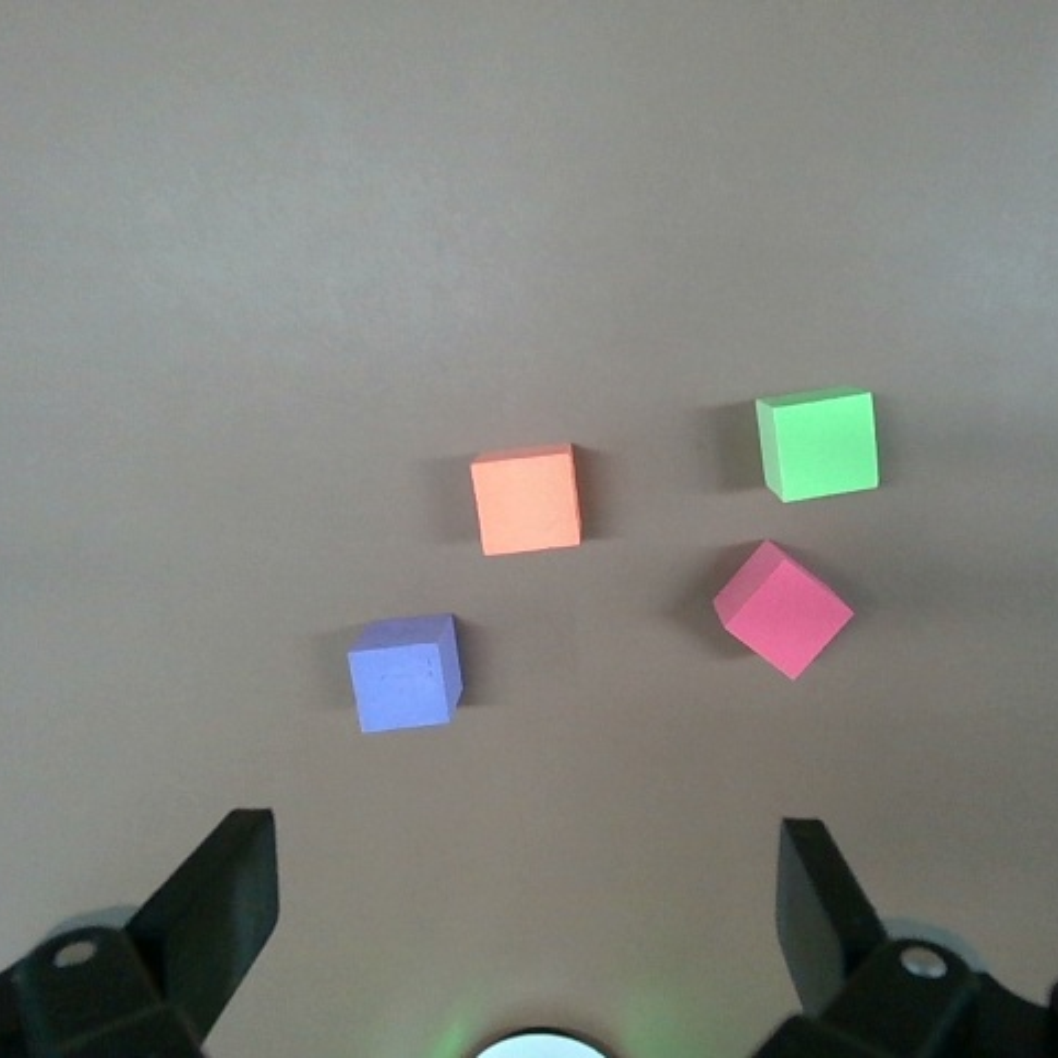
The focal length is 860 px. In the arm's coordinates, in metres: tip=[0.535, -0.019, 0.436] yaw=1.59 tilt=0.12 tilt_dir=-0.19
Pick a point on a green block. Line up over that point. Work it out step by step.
Green block: at (818, 435)
Where the gripper would land: (581, 509)
Offset right in the picture ≈ 0.147 m
Offset up in the picture ≈ 0.047 m
Picture right, in the arm's axes = (cos(yaw), sin(yaw)) = (cos(1.59), sin(1.59)) = (-0.019, 1.000)
Picture up, in the arm's axes = (-sin(yaw), cos(yaw)) = (-1.000, -0.019)
Move = offset right × picture right + offset up × picture up = 0.147 × (-0.019, 1.000) + 0.047 × (-1.000, -0.019) = (-0.050, 0.146) m
Goal = tip + move = (0.535, -0.019) + (-0.050, 0.146) = (0.485, 0.127) m
Length of the move = √((-0.050)² + 0.146²) = 0.154 m
Lined up already (within 0.02 m)? 0.154 ≥ 0.02, so no
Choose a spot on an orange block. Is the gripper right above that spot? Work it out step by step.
Orange block: at (523, 486)
Where the gripper would land: (581, 509)
Offset right in the picture ≈ -0.036 m
Offset up in the picture ≈ 0.018 m
Picture right, in the arm's axes = (cos(yaw), sin(yaw)) = (cos(1.59), sin(1.59)) = (-0.019, 1.000)
Picture up, in the arm's axes = (-sin(yaw), cos(yaw)) = (-1.000, -0.019)
Move = offset right × picture right + offset up × picture up = -0.036 × (-0.019, 1.000) + 0.018 × (-1.000, -0.019) = (-0.017, -0.036) m
Goal = tip + move = (0.535, -0.019) + (-0.017, -0.036) = (0.518, -0.055) m
Length of the move = √((-0.017)² + (-0.036)²) = 0.040 m
Lined up (within 0.02 m)? 0.040 ≥ 0.02, so no
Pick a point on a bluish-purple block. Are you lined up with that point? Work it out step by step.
Bluish-purple block: at (406, 673)
Where the gripper would land: (581, 509)
Offset right in the picture ≈ -0.118 m
Offset up in the picture ≈ -0.109 m
Picture right, in the arm's axes = (cos(yaw), sin(yaw)) = (cos(1.59), sin(1.59)) = (-0.019, 1.000)
Picture up, in the arm's axes = (-sin(yaw), cos(yaw)) = (-1.000, -0.019)
Move = offset right × picture right + offset up × picture up = -0.118 × (-0.019, 1.000) + (-0.109) × (-1.000, -0.019) = (0.111, -0.116) m
Goal = tip + move = (0.535, -0.019) + (0.111, -0.116) = (0.646, -0.135) m
Length of the move = √(0.111² + (-0.116)²) = 0.161 m
Lined up (within 0.02 m)? 0.161 ≥ 0.02, so no
